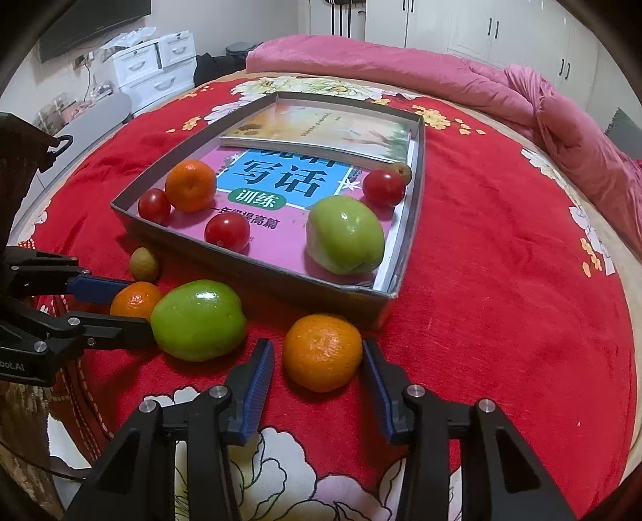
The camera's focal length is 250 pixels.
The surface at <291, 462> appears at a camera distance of 4 in.
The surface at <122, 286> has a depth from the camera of 5 in.
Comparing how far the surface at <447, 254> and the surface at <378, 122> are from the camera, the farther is the surface at <378, 122>.
